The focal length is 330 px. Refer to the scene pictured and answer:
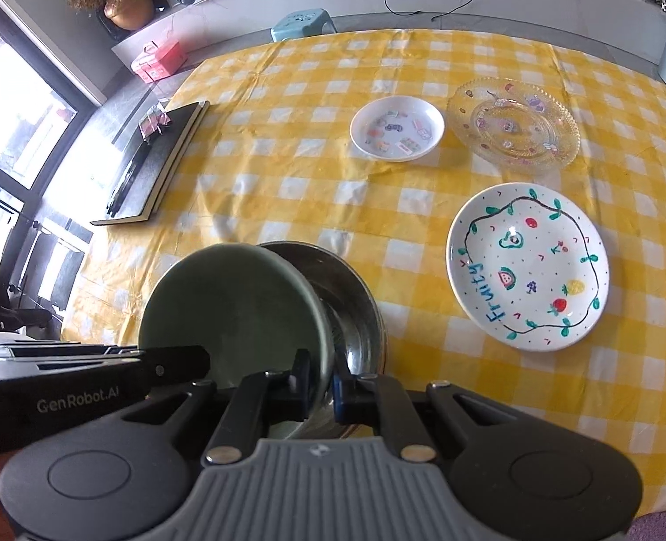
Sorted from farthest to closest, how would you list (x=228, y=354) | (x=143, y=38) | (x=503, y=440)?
(x=143, y=38) > (x=228, y=354) > (x=503, y=440)

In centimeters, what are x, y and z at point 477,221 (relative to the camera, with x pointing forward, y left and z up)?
(25.5, -12.0, 4.2)

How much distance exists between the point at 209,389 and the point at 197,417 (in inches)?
0.59

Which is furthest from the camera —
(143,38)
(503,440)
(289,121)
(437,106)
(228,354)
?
(143,38)

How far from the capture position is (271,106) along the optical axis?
0.398 metres

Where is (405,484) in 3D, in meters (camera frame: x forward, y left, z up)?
(0.047, -0.013, -0.036)

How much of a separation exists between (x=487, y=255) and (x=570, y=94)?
0.274 metres

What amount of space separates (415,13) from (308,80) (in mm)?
1169

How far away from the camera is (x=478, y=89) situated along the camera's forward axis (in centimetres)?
31.1

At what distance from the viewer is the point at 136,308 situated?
0.330 m

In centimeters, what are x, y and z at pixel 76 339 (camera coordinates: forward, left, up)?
(34.6, 35.0, -9.2)

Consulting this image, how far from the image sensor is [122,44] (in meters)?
1.442

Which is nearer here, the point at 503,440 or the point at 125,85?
the point at 503,440

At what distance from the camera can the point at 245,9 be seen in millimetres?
1221

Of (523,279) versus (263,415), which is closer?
(263,415)

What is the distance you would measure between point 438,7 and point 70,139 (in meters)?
2.393

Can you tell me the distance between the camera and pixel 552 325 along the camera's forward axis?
0.681 feet

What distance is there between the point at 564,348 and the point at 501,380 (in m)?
0.059

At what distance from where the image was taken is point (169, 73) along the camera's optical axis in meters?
1.443

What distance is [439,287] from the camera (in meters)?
0.253

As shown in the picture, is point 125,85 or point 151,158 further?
point 125,85

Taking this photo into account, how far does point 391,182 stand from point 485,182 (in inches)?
3.50

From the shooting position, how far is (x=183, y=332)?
0.500ft
